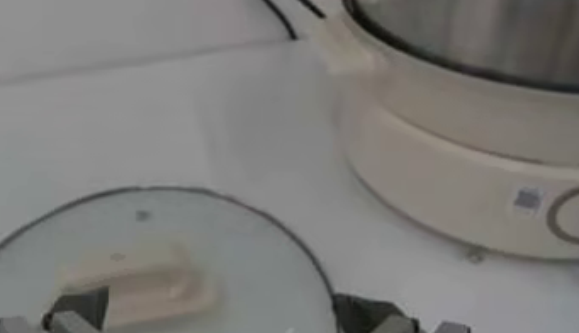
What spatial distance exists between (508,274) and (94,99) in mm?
437

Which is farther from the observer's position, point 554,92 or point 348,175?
point 348,175

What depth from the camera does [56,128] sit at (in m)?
0.557

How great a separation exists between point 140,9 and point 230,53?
0.408 ft

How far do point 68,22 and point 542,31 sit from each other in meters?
0.486

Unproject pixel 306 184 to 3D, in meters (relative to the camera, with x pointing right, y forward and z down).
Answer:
(0.013, 0.505, 0.016)

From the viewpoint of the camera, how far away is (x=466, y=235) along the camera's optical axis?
43.6cm

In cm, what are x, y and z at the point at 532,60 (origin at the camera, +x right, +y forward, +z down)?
(13.5, 34.6, -6.0)

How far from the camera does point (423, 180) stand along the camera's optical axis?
430mm

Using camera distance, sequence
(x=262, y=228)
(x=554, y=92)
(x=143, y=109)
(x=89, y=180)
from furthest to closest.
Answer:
(x=143, y=109) > (x=89, y=180) > (x=262, y=228) > (x=554, y=92)

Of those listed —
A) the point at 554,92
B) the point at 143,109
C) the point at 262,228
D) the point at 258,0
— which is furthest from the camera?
the point at 258,0

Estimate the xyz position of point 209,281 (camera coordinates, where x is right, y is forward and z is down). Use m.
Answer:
(-0.055, 0.375, 0.077)

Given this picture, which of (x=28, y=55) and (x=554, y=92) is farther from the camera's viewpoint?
(x=28, y=55)

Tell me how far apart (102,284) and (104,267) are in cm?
1.1

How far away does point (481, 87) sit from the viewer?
0.364 m

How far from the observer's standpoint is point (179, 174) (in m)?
0.506

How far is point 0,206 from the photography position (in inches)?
18.12

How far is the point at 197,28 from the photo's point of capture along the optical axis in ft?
2.201

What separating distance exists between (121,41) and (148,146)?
181mm

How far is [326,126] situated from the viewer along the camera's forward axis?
58.0cm

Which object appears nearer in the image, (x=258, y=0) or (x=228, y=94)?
(x=228, y=94)

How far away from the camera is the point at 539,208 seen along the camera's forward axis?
40.3 cm

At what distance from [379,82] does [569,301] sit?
0.198 m
